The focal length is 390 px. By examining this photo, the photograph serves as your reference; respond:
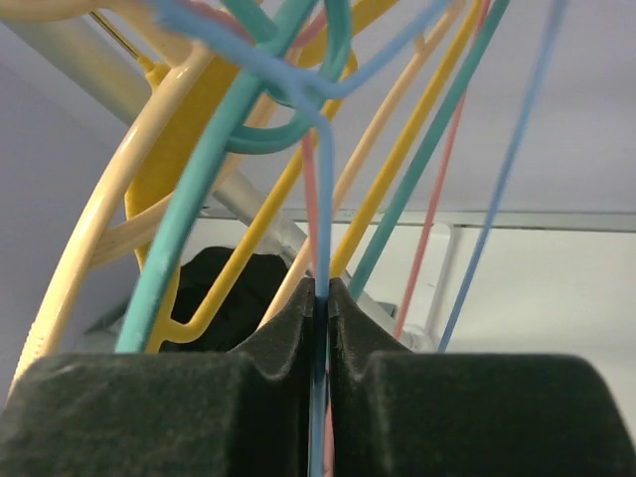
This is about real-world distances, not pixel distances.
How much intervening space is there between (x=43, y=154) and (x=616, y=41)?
837 mm

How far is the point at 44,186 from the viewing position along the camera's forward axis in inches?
27.49

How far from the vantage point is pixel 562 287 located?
46.6cm

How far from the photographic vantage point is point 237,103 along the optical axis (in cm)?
10.3

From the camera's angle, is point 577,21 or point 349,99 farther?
point 349,99

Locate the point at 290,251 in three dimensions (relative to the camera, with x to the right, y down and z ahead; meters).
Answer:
(-0.022, 0.005, 0.254)

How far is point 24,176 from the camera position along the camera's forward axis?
0.67m

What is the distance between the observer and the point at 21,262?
67.8cm

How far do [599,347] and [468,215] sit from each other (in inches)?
9.33

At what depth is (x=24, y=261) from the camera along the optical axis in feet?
2.23

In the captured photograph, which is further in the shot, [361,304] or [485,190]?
[485,190]

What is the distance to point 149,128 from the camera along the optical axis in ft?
0.38

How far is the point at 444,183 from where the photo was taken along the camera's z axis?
558 millimetres

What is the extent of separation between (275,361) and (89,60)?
0.443 feet

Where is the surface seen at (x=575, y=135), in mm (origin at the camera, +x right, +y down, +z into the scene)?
(265, -114, 407)

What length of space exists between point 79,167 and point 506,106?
29.39 inches

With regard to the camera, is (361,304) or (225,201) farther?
(361,304)
